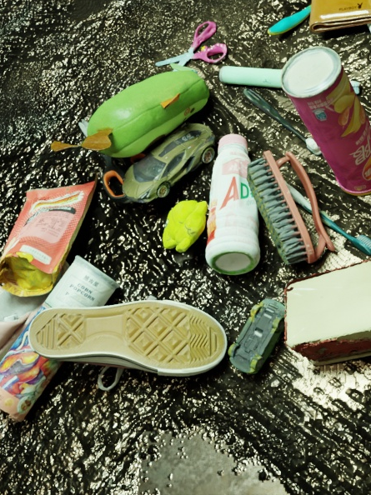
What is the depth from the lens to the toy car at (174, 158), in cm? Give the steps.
Opposite edges: (123, 198), (212, 130)
Real size parallel to the image plane ≈ 15.7 cm
Size in pixels = √((212 − 123)² + (198 − 130)²) = 112 px
Focal length ≈ 770 px
Depth = focal length × real size / size in pixels = 770 × 15.7 / 112 = 107.9 cm
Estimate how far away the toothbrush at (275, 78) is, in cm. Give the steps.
Opposite edges: (219, 74), (360, 84)
Real size parallel to the image plane ≈ 20.3 cm
Size in pixels = √((360 − 219)² + (84 − 74)²) = 141 px
Depth = focal length × real size / size in pixels = 770 × 20.3 / 141 = 110.9 cm
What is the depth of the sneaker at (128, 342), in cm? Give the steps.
Opposite edges: (31, 323), (227, 346)
Real size parallel to the image plane ≈ 24.4 cm
Size in pixels = √((227 − 31)² + (346 − 323)²) = 197 px
Depth = focal length × real size / size in pixels = 770 × 24.4 / 197 = 95.4 cm
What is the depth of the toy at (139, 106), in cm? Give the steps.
Opposite edges: (56, 151), (179, 66)
Real size parallel to the image plane ≈ 21.3 cm
Size in pixels = √((179 − 56)² + (151 − 66)²) = 150 px
Depth = focal length × real size / size in pixels = 770 × 21.3 / 150 = 109.3 cm
